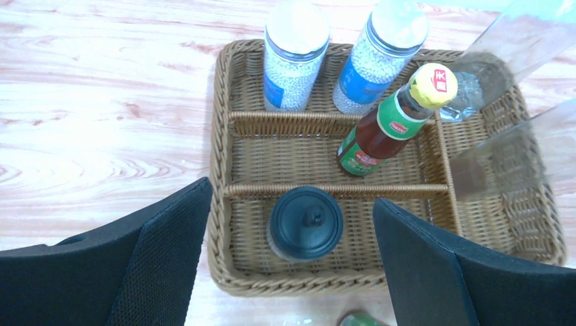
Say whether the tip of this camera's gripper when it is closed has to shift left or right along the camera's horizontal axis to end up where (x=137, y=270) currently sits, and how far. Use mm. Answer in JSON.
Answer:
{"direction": "left", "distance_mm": 42}

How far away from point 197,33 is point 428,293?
1.477ft

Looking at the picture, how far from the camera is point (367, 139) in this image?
0.942ft

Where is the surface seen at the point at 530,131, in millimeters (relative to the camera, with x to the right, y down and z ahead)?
(207, -30, 253)

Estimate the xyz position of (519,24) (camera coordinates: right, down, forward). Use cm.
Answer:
(21.1, -13.2, 27.1)

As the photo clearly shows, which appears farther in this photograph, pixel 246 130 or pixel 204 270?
pixel 246 130

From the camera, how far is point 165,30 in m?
0.424

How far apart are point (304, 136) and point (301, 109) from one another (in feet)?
0.125

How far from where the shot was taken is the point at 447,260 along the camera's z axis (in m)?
0.081

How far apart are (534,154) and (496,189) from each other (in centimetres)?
6.8

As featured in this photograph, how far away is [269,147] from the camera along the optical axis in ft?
1.254

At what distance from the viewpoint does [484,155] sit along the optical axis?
305 millimetres

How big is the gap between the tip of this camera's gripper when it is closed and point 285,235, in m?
0.099

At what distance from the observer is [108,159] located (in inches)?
14.19

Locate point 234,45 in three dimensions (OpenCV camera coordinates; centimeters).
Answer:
(-7.2, -14.7, 35.6)

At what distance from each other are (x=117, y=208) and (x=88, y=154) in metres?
0.079

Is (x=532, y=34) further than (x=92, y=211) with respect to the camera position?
No

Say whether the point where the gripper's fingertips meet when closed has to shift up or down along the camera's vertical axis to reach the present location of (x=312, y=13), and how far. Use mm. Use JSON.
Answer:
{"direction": "up", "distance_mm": 155}

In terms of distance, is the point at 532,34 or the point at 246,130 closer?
the point at 532,34

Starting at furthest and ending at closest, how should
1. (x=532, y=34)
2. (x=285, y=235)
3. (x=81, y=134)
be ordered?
(x=81, y=134)
(x=532, y=34)
(x=285, y=235)

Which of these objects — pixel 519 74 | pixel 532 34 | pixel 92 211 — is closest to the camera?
pixel 532 34

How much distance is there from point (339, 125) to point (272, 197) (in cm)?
12.1

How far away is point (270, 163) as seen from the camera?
14.80 inches

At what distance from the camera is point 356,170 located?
13.80 inches

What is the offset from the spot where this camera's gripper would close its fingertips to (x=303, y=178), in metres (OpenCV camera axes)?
(0.014, -0.003, 0.227)

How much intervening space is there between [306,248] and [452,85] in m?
0.165

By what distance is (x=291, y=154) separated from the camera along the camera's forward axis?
0.383 meters
